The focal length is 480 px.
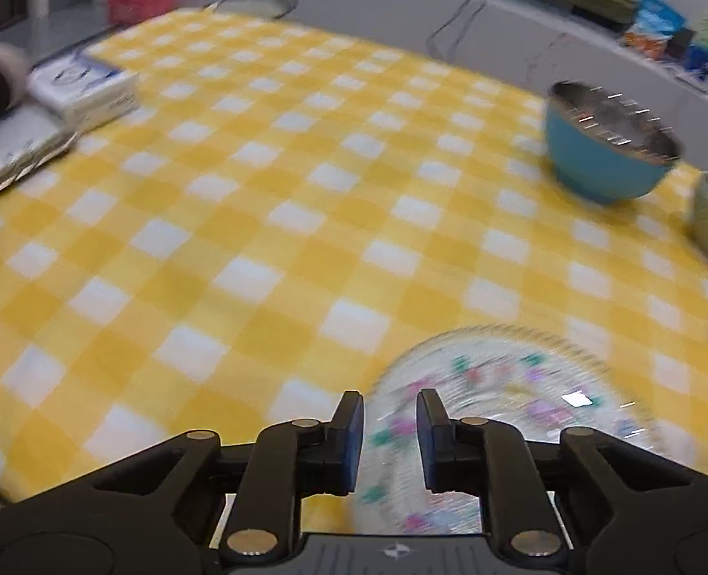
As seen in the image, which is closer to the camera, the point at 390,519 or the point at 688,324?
the point at 390,519

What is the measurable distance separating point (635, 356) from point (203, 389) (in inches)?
9.26

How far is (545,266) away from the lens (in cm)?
29.2

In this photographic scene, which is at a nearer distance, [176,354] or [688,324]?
[176,354]

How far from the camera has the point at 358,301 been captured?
0.251m

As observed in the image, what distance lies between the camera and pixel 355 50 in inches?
20.41

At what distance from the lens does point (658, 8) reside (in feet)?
4.130

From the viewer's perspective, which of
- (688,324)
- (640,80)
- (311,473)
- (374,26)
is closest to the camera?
(311,473)

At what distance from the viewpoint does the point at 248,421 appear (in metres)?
0.193

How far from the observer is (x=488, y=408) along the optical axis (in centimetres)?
19.8

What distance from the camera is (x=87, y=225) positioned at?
260 millimetres

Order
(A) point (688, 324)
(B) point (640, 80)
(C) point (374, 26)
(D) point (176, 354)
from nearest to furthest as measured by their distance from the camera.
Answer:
(D) point (176, 354) → (A) point (688, 324) → (B) point (640, 80) → (C) point (374, 26)

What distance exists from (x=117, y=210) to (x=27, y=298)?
0.083 m

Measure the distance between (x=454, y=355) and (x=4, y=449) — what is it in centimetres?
20.9

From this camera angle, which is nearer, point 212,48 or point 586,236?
point 586,236

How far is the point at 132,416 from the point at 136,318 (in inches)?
2.15

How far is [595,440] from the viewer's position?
8.6cm

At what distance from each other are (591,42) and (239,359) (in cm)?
158.9

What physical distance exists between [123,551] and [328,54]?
532mm

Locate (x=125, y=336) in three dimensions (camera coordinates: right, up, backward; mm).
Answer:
(-109, -23, -213)

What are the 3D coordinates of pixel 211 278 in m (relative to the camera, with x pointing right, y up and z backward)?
(-0.075, 0.005, -0.248)

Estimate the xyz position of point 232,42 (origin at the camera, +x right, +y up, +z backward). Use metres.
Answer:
(-0.144, 0.280, -0.494)

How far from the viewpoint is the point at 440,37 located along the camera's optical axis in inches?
58.53
